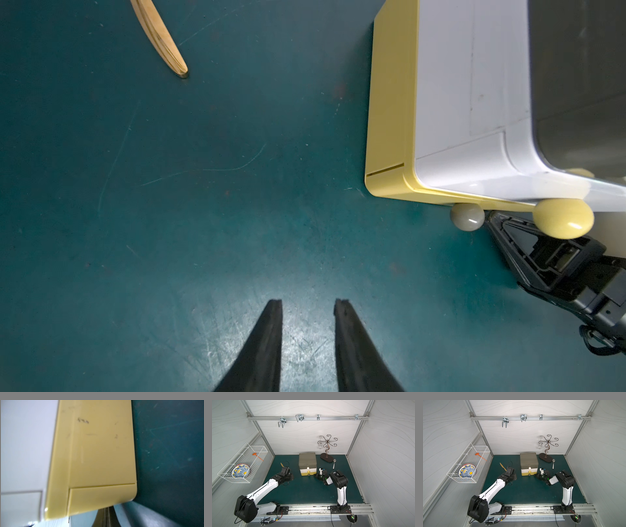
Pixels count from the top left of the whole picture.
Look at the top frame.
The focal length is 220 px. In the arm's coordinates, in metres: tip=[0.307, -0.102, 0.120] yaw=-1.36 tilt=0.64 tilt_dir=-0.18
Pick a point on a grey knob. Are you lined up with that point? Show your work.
Grey knob: pixel (467, 217)
Going straight down, the gripper lands at: (278, 267)
Offset right in the picture ≈ 0.183 m
Offset up in the picture ≈ 0.040 m
Picture right, in the arm's axes = (cos(yaw), sin(yaw)) = (cos(-1.36), sin(-1.36)) = (0.209, -0.978)
Picture up, in the arm's axes = (-sin(yaw), cos(yaw)) = (0.978, 0.209)
Move = offset right × picture right + offset up × picture up = 0.183 × (0.209, -0.978) + 0.040 × (0.978, 0.209) = (0.077, -0.171) m
Goal = tip + move = (0.307, -0.102) + (0.077, -0.171) = (0.384, -0.273) m
Length of the move = √(0.077² + (-0.171)²) = 0.188 m
Lined up (within 0.02 m)? 0.188 ≥ 0.02, so no
